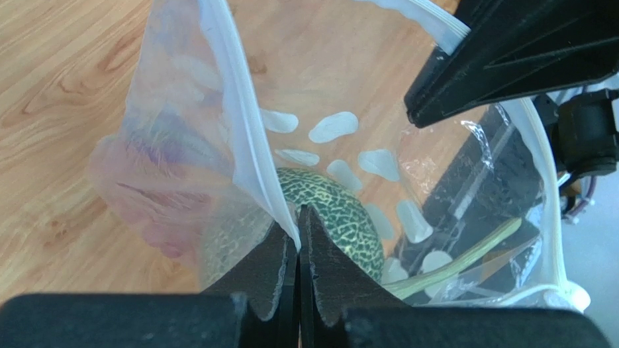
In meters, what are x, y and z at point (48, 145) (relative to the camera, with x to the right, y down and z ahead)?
(-0.246, -0.027, 0.397)

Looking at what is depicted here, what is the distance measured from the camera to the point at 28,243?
0.377m

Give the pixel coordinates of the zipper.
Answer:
(242, 152)

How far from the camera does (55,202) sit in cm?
39.0

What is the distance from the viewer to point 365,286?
0.082m

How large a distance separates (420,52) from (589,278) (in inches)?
22.06

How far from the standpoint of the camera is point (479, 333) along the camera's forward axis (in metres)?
0.032

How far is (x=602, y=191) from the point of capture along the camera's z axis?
0.627 metres

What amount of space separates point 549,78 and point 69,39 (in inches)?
16.96

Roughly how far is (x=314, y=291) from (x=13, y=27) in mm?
468

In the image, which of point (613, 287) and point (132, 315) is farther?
point (613, 287)

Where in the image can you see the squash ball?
(339,224)

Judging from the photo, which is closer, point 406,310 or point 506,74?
point 406,310

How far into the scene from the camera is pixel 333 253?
3.91 inches

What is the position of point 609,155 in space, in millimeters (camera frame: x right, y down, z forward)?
(317, -19, 457)

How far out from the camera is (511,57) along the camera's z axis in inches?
6.50

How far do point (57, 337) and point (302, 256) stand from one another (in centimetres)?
7.0

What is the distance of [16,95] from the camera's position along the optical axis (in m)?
0.395
